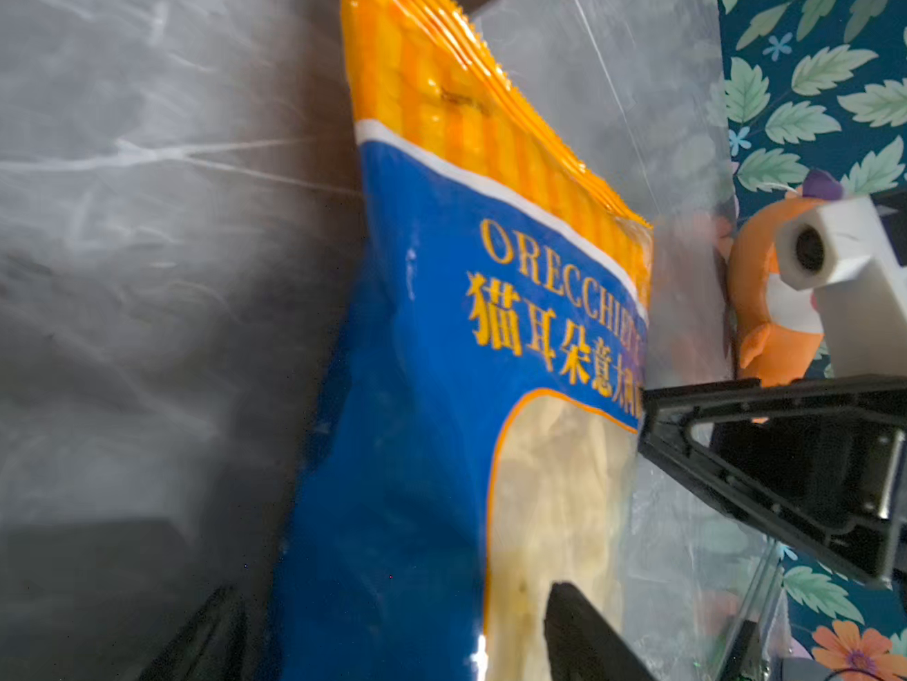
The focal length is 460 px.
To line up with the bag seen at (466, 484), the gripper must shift right.
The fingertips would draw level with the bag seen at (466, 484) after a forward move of 0.9 cm.
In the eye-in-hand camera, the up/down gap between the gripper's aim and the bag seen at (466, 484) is 2.4 cm up.
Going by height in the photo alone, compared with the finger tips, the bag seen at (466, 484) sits higher.
